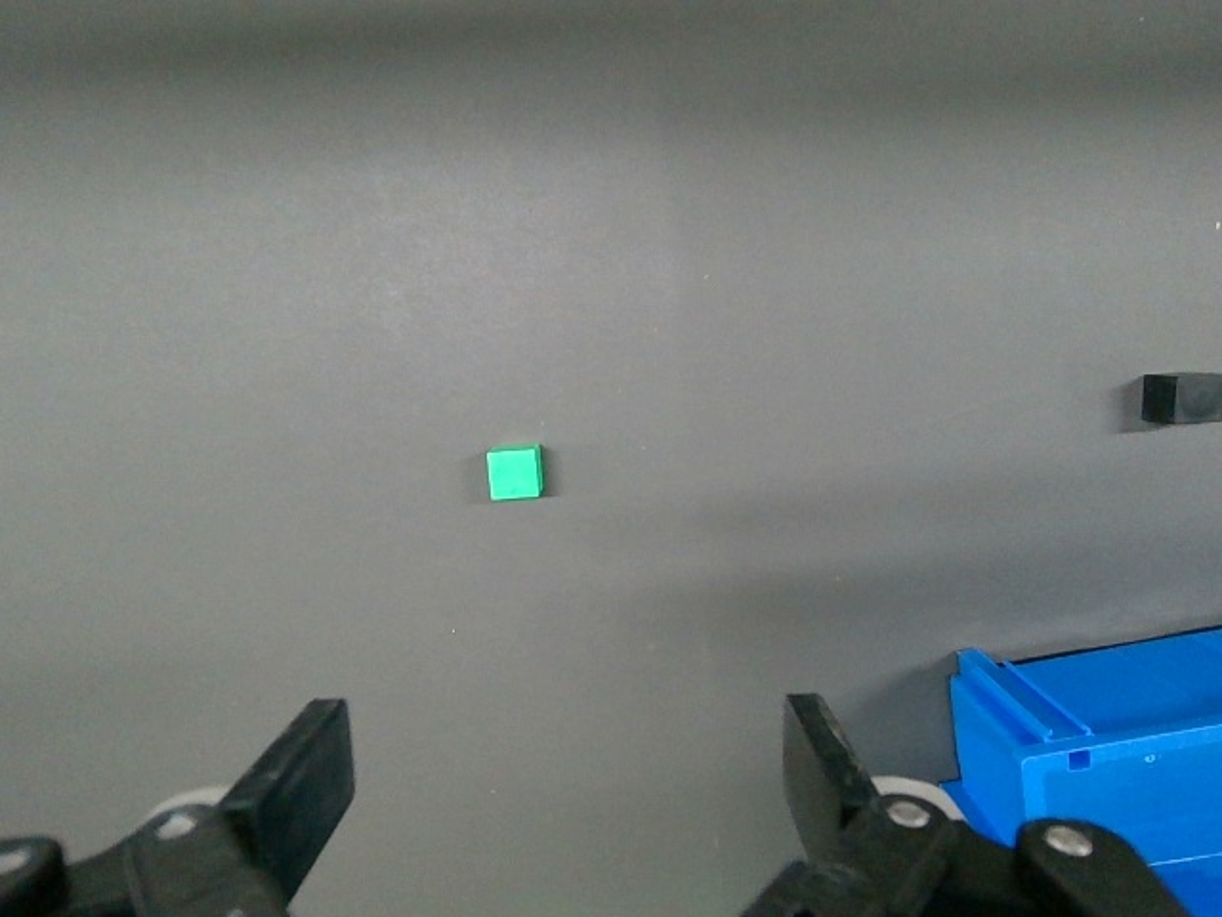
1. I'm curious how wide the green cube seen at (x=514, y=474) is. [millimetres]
41 mm
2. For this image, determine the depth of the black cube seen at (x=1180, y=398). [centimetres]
54.8 cm
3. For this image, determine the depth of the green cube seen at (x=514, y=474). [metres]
0.541 m
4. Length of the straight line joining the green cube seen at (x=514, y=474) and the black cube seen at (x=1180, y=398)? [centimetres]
50.0 cm
